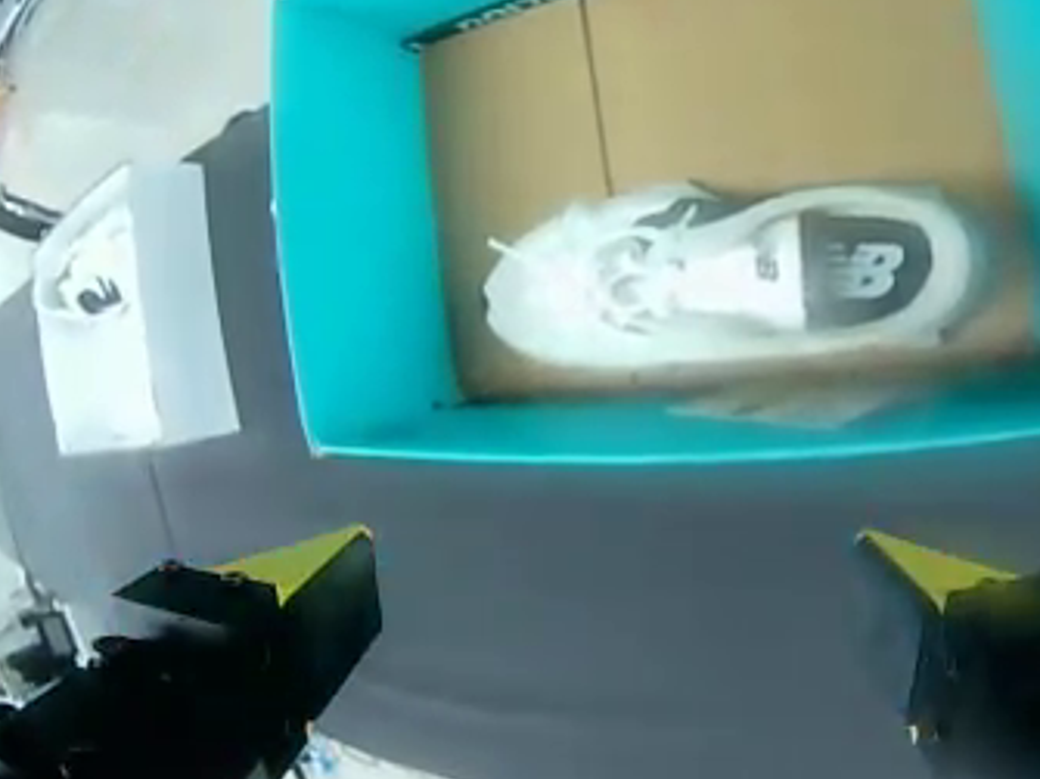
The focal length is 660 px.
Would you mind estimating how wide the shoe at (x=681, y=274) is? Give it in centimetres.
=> The width of the shoe at (x=681, y=274) is 7.7 centimetres.
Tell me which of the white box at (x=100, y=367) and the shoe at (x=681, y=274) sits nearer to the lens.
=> The nearer to the camera, of the white box at (x=100, y=367) and the shoe at (x=681, y=274), is the shoe.
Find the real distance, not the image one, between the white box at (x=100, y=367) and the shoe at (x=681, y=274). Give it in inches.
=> From the white box at (x=100, y=367) to the shoe at (x=681, y=274) it is 34.9 inches.
